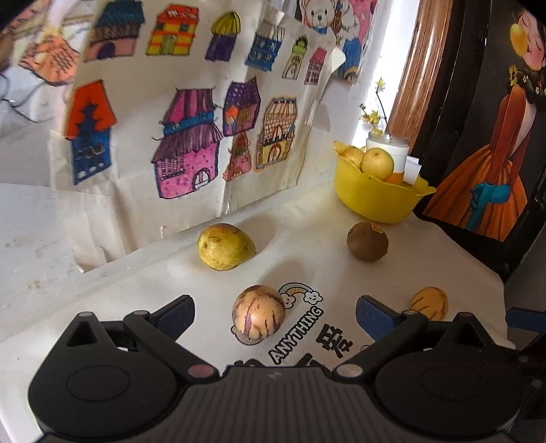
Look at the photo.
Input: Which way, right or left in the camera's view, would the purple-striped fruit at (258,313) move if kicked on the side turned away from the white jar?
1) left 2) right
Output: 2) right
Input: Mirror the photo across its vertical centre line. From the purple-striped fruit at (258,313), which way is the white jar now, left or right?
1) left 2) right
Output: 1) left
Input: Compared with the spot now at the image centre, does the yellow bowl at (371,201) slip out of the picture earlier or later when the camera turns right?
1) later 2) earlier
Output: 1) later
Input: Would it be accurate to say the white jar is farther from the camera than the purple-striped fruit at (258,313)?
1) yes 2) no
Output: 1) yes
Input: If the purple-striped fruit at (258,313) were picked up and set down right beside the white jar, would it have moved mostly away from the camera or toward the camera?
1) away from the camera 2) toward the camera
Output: 1) away from the camera
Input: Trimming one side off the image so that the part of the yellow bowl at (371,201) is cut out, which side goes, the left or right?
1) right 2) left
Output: 1) right
